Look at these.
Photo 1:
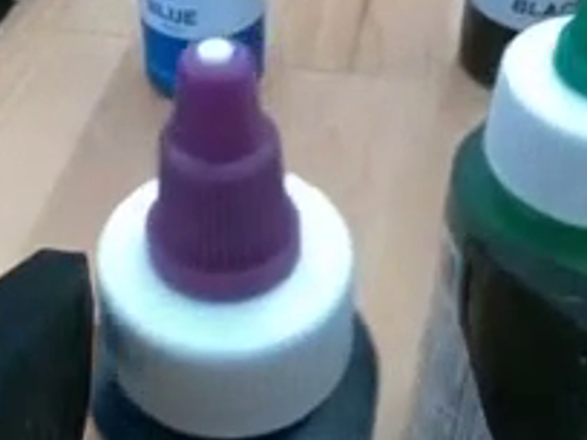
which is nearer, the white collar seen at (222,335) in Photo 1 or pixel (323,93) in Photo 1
The white collar seen at (222,335) in Photo 1
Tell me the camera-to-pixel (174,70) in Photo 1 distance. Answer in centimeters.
25.4 centimetres
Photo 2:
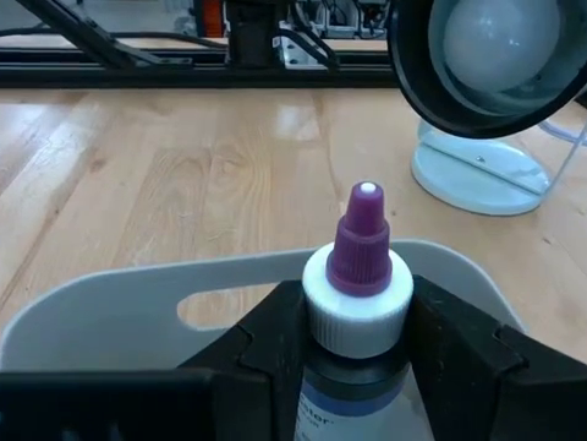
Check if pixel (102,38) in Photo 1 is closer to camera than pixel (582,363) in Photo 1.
Nope
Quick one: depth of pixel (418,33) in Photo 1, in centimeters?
28.5 centimetres
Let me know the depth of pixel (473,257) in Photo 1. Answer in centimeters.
10.5 centimetres
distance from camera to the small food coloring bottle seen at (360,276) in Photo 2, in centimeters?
8.8 centimetres
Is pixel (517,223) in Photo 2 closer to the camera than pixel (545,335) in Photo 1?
Nope
